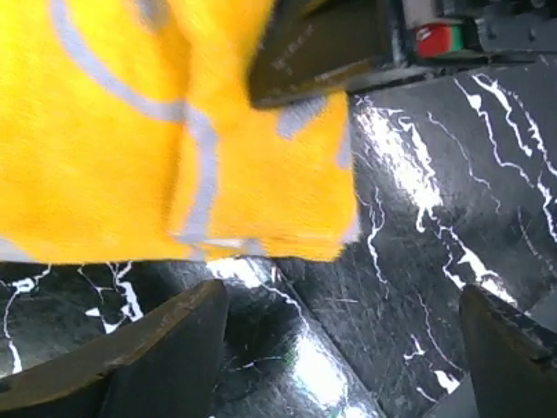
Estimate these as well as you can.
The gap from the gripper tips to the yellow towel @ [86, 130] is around 12 centimetres.
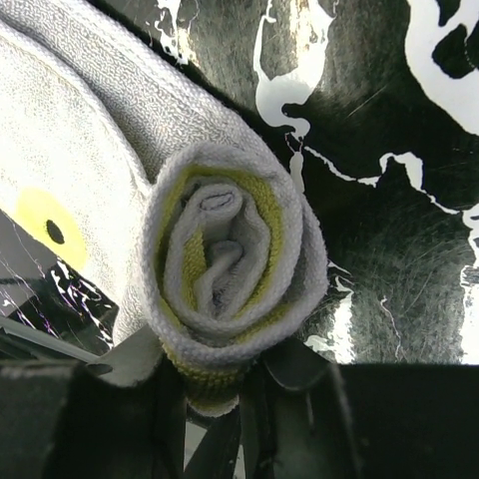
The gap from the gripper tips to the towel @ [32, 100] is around 10 centimetres.
